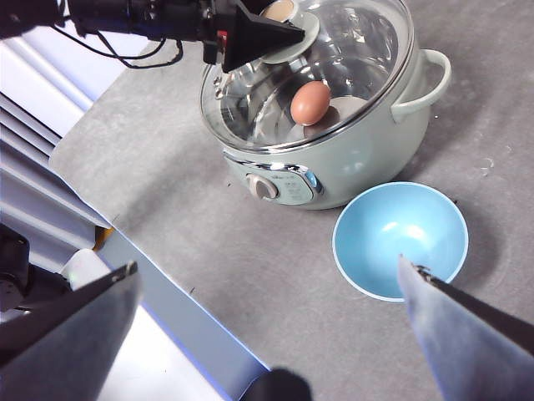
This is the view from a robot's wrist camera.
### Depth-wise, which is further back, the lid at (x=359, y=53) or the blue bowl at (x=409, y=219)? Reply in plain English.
Of the lid at (x=359, y=53) and the blue bowl at (x=409, y=219), the one with the larger depth is the lid.

